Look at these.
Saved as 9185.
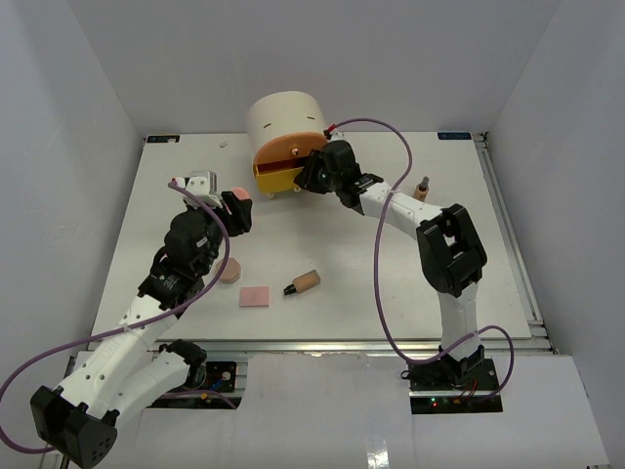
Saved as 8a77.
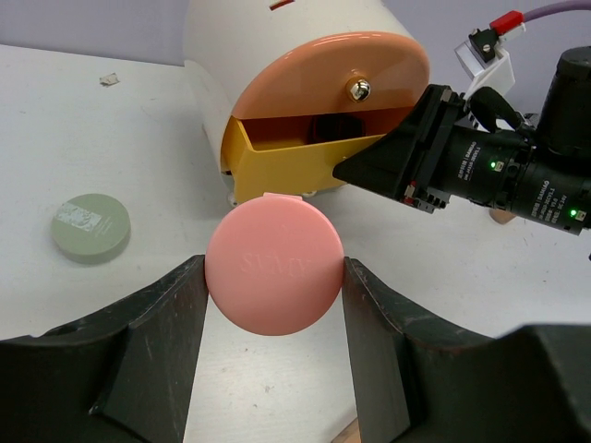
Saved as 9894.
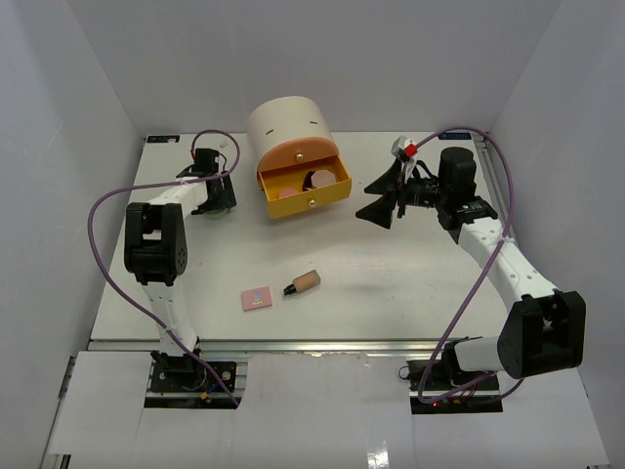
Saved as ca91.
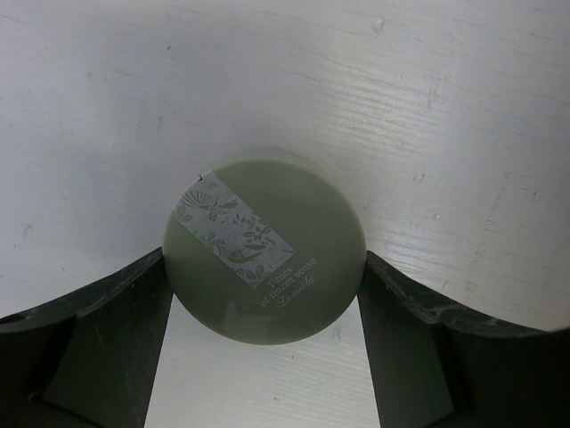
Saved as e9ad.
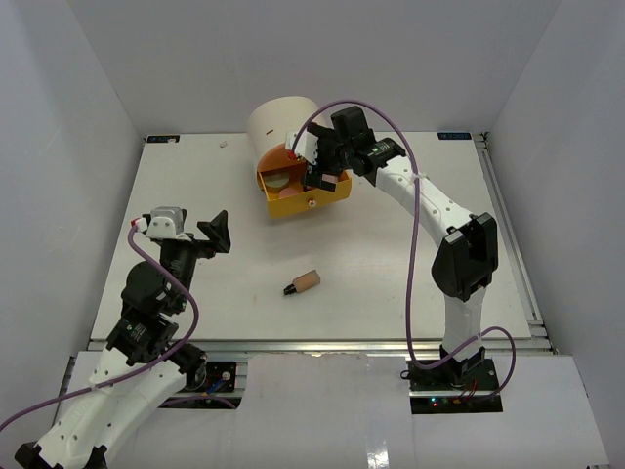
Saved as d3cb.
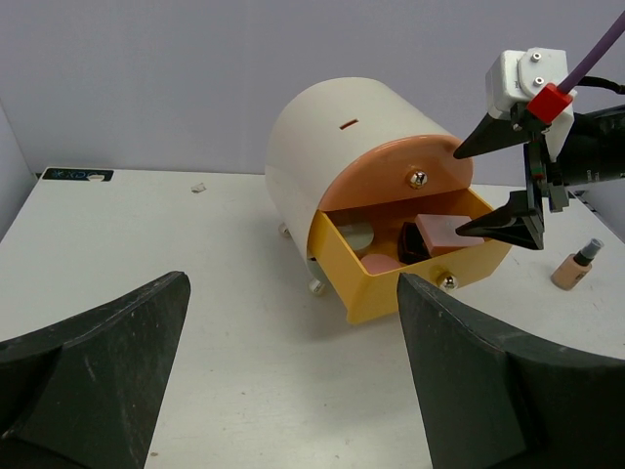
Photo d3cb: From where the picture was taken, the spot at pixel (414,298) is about 127 mm away.
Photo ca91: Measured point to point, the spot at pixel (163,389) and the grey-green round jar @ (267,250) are 116 mm apart.
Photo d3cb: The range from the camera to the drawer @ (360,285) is 376 mm.
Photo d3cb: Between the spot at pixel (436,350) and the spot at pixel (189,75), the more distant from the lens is the spot at pixel (189,75).
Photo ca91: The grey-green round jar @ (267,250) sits 127 mm from the camera.
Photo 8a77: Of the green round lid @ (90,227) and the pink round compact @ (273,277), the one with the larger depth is the green round lid.
